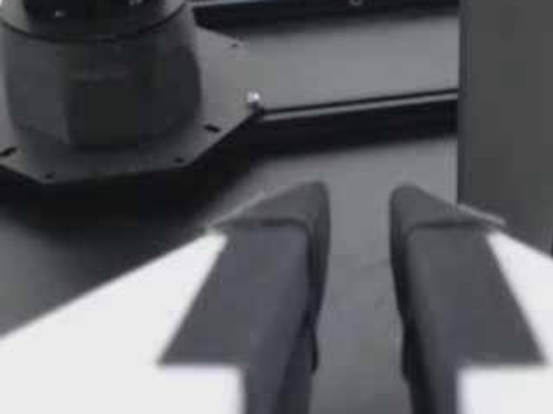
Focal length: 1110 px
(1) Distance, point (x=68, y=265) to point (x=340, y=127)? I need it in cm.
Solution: Around 20.6 centimeters.
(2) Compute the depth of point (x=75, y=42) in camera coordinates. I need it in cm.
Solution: Around 65.2 centimeters.
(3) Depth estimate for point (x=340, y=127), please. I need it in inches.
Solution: Around 29.0 inches.
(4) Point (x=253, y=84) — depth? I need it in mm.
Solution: Around 742 millimeters.
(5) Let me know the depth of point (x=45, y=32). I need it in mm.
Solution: Around 656 millimeters.
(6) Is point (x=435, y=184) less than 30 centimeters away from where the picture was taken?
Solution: No.
